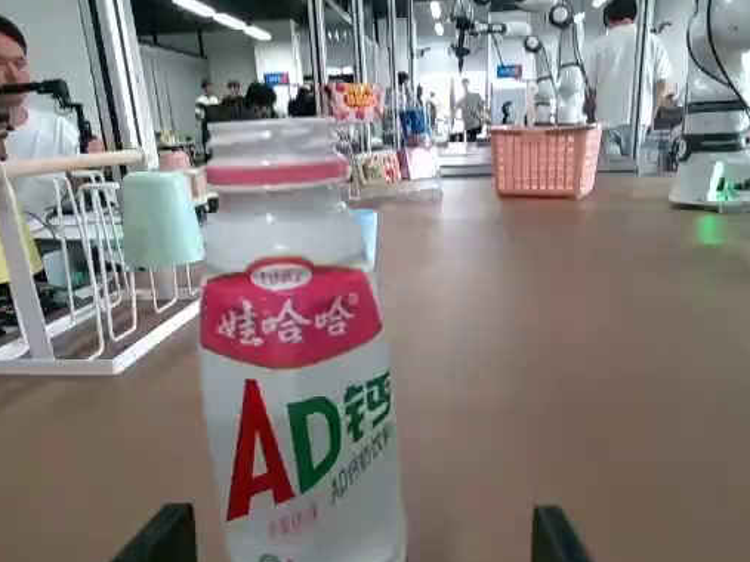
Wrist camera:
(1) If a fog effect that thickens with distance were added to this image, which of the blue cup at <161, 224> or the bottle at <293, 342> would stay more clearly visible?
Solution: the bottle
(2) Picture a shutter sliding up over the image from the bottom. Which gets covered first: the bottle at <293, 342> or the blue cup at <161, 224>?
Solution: the bottle
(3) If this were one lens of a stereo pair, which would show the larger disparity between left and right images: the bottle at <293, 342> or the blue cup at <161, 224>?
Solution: the bottle
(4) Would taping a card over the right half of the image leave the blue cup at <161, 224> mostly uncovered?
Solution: yes
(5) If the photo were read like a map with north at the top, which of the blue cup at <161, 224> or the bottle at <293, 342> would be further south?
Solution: the bottle
